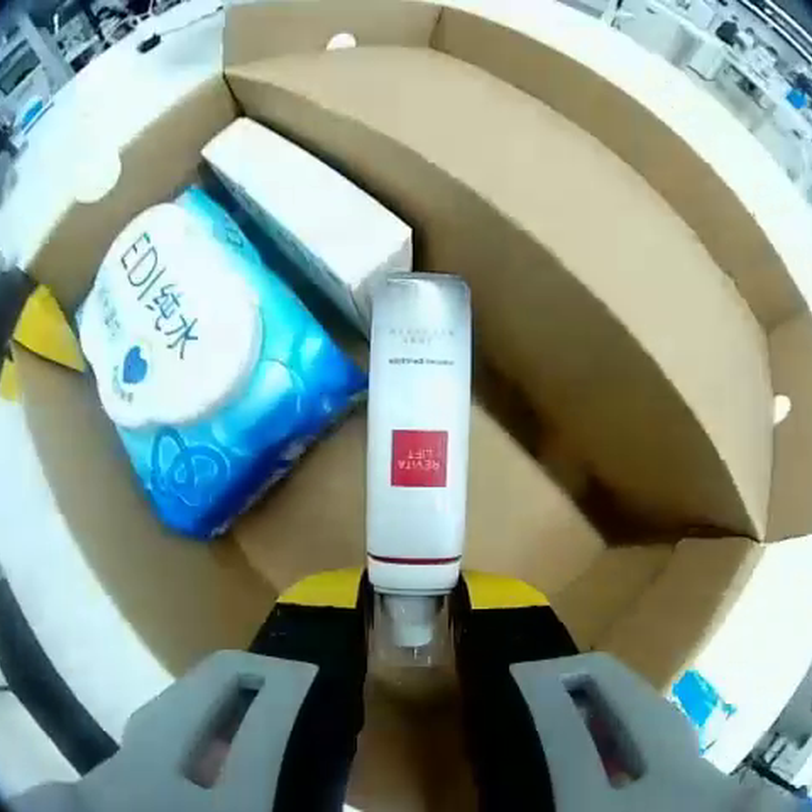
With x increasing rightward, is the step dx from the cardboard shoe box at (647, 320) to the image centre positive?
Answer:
no
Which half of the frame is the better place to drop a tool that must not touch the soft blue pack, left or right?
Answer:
right
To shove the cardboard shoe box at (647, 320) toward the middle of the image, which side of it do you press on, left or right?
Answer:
right
